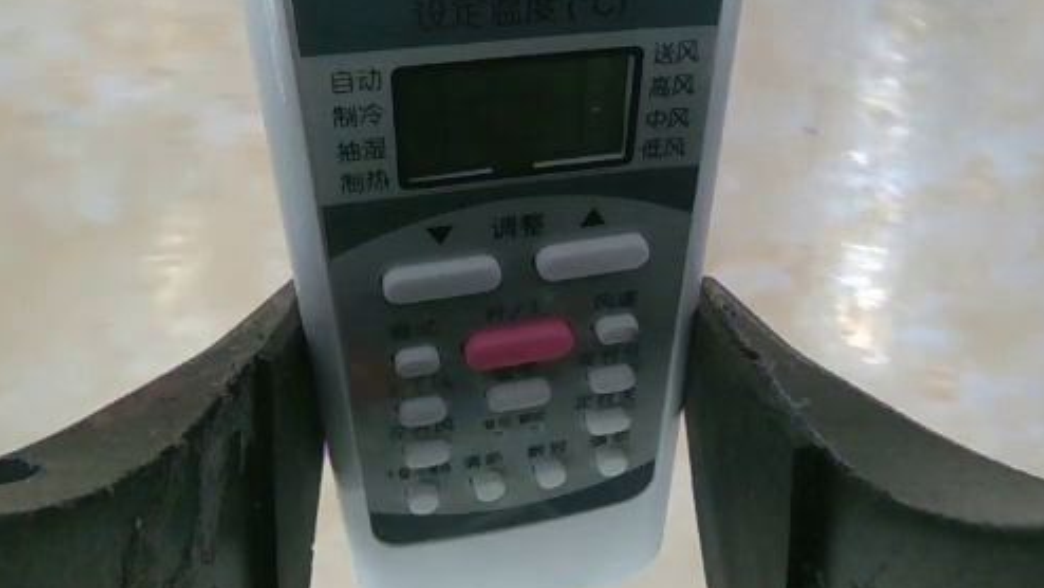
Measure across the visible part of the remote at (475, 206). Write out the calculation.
Real span ≈ 5.1 cm
Opposite edges: (287, 231), (713, 176)
Span in the image = √((713 - 287)² + (231 - 176)²) = 430 px
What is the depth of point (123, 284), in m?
0.231
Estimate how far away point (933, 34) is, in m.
0.198
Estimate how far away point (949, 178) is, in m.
0.204
